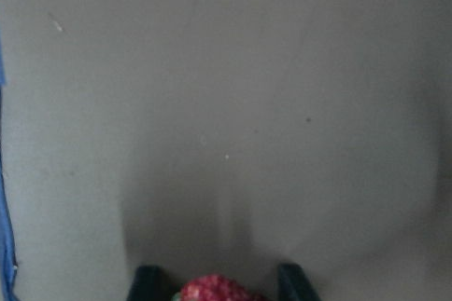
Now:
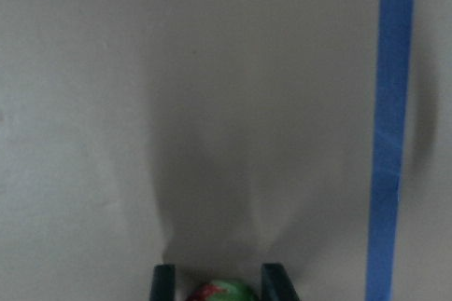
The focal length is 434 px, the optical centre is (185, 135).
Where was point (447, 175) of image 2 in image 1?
out of view
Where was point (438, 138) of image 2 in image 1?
out of view
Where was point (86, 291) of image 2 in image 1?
[385, 278]
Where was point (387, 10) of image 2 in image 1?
out of view
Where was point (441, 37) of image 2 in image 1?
out of view
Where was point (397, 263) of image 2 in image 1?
out of view
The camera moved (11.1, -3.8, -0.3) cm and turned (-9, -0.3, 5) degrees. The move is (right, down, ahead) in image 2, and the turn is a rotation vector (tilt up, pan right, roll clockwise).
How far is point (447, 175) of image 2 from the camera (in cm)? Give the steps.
Same point in image 1: out of view, so can't triangulate
Estimated depth ≈ 14.7 cm
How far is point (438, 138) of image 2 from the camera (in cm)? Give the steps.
Same point in image 1: out of view, so can't triangulate
Estimated depth ≈ 14.2 cm
